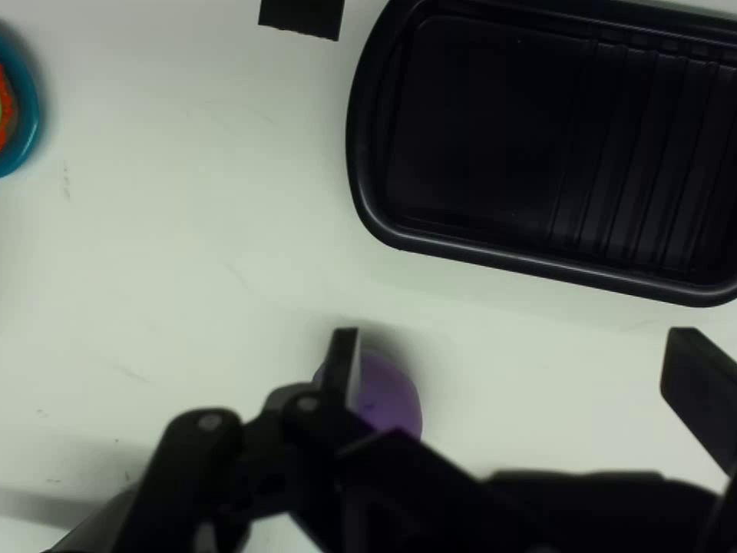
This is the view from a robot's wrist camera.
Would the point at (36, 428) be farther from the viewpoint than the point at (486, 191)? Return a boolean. True
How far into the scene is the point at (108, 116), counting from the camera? 0.369 m.
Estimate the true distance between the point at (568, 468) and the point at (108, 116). 0.381 m.
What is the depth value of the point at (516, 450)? 0.379 m.
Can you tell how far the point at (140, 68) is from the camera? 0.361 m.
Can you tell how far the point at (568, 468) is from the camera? 0.377 m.
